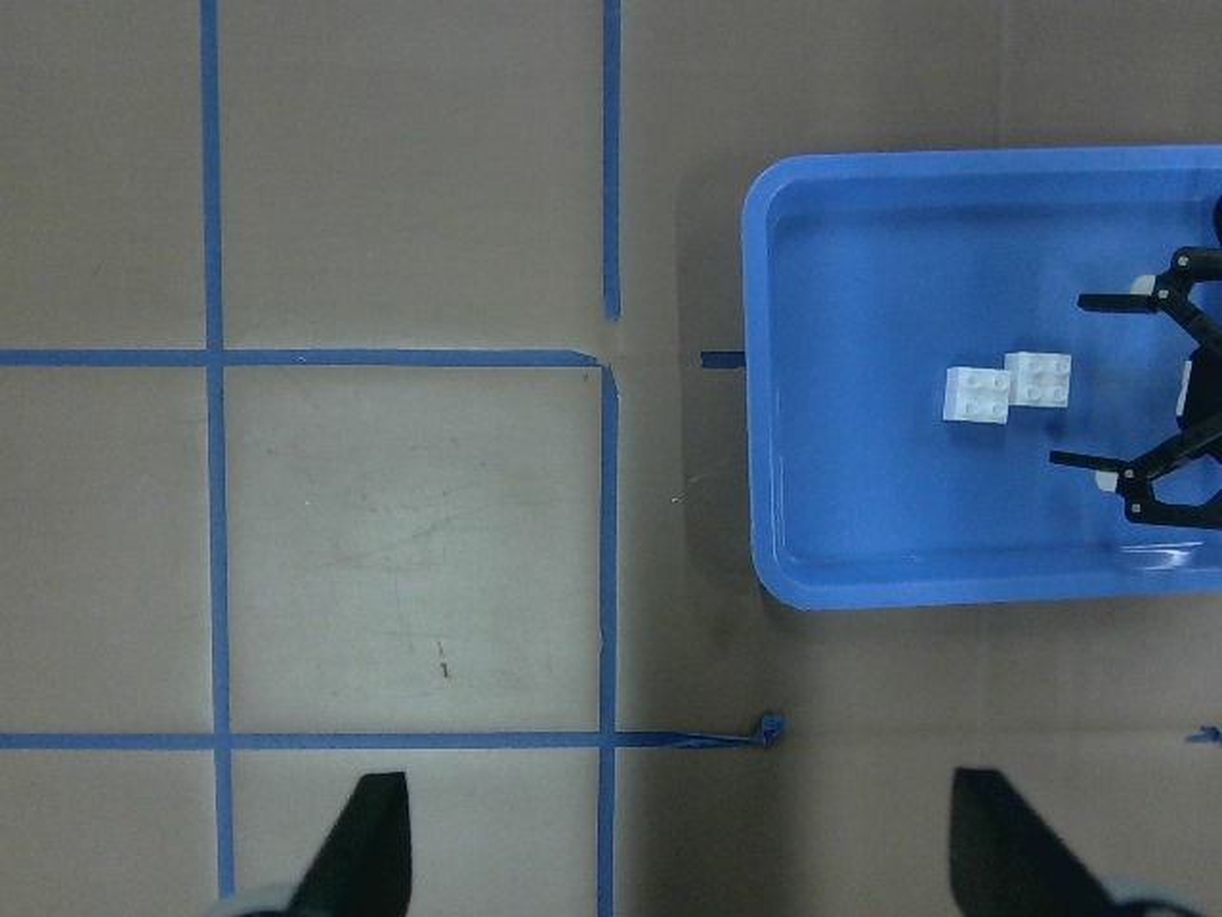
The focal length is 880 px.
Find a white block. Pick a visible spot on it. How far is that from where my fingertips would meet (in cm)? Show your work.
Where the fingertips would meet: pixel (684, 778), depth ≈ 16.0 cm
White block: pixel (978, 392), depth ≈ 52.9 cm
Forward = object depth - fingertip depth = 52.9 - 16.0 = 36.9 cm
Right of the fingertips ≈ 20.3 cm
Down from the fingertips ≈ -9.7 cm
Distance = √(forward² + right² + down²) = √(36.9² + 20.3² + (-9.7)²) = 43.2 cm
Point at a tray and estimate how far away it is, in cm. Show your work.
Location: (898, 268)
Opposite edges: (980, 151), (993, 600)
Span in pixels = √((993 - 980)² + (600 - 151)²) = 449 px
Physical span ≈ 26.2 cm
Depth = focal length · physical span / span in pixels = 880 · 26.2 / 449 = 51.3 cm
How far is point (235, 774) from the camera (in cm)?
55.4
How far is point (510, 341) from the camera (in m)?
0.541
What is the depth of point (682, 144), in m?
0.536
